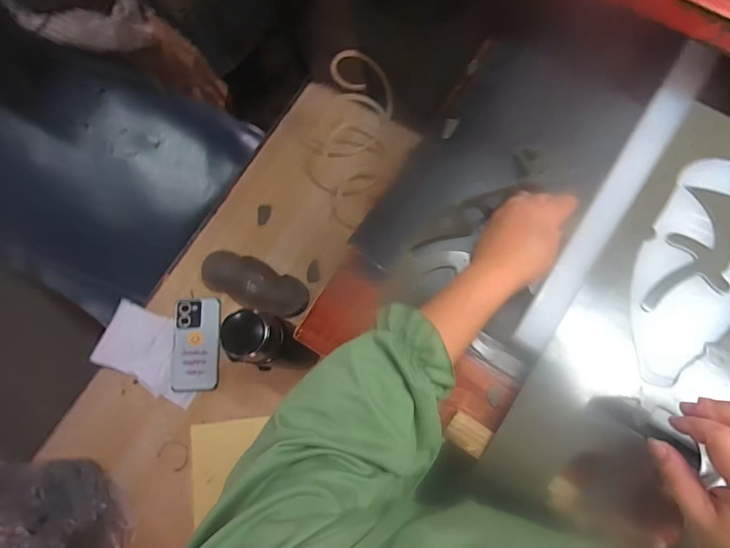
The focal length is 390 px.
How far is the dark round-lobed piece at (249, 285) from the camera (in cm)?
68.8
